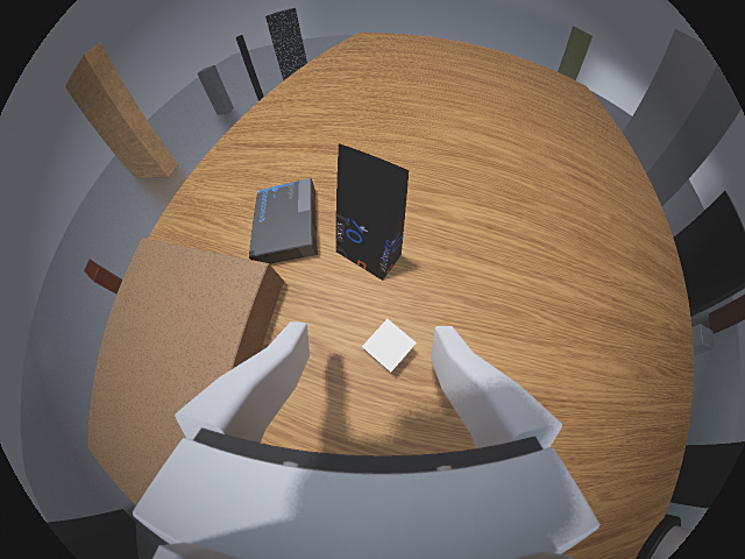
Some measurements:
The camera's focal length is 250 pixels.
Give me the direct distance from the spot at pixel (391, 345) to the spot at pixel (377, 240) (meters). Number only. 0.07
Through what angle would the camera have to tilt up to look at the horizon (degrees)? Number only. 66
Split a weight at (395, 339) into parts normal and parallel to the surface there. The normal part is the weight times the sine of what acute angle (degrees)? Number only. 90
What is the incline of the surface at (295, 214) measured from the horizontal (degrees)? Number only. 0
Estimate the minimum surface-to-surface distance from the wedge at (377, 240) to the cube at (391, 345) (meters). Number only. 0.04
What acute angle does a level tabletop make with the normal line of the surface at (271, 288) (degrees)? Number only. 0
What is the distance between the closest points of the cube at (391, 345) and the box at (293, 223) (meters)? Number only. 0.08
